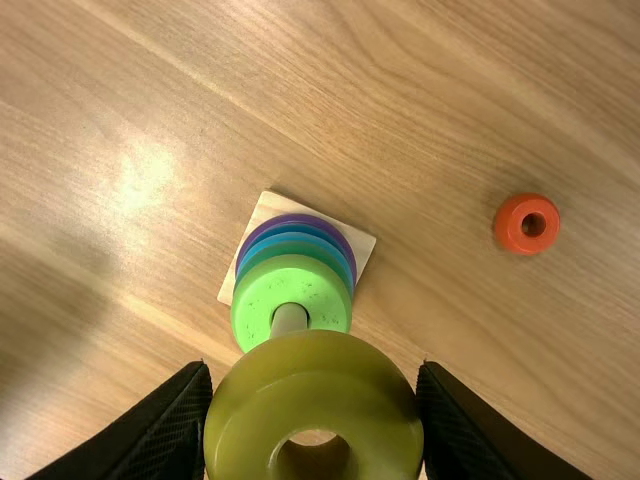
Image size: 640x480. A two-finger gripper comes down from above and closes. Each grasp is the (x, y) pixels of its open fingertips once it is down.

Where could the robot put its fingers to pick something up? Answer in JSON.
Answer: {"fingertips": [[509, 264], [532, 178]]}

